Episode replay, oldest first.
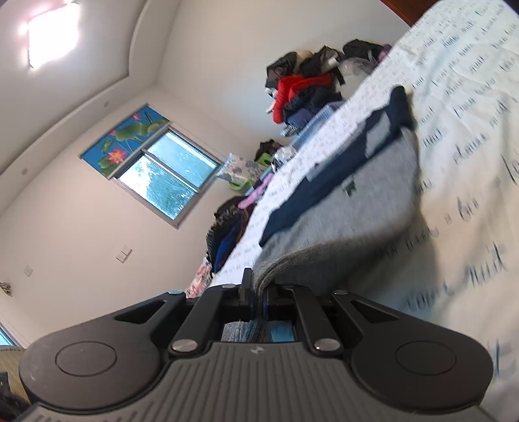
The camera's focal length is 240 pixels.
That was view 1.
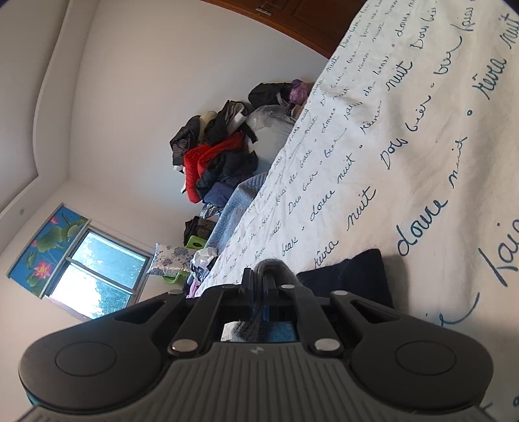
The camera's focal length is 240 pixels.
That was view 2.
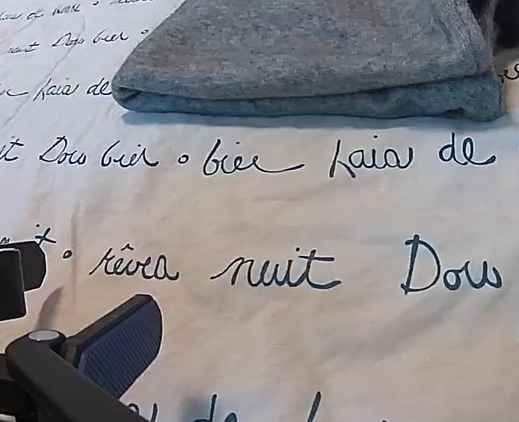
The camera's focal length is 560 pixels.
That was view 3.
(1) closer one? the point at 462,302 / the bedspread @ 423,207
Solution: The point at 462,302.
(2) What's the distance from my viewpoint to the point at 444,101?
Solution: 232 millimeters.
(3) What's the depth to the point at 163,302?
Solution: 203 millimeters.
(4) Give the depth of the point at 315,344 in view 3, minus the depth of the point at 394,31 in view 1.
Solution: -1365 millimeters.
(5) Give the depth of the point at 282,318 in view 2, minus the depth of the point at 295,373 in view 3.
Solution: -78 millimeters.
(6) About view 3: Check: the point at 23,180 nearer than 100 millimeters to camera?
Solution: No.
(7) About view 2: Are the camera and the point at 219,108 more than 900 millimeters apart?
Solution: Yes.
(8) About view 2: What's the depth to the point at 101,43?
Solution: 1651 millimeters.
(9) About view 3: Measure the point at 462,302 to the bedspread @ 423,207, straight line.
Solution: 46 millimeters.
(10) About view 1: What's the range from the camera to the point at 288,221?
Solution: 551 millimeters.
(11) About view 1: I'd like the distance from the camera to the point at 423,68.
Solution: 324 millimeters.
